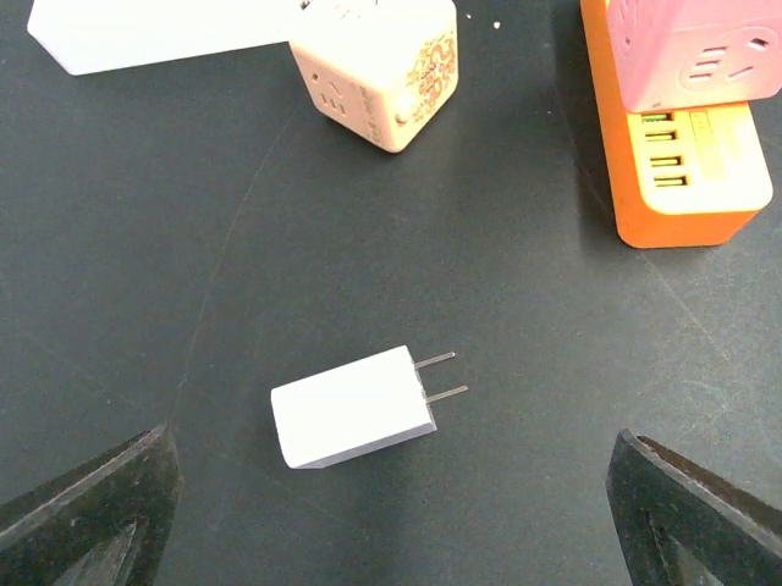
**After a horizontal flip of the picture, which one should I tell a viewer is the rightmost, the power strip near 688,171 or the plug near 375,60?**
the plug

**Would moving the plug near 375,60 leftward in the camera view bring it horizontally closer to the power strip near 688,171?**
no

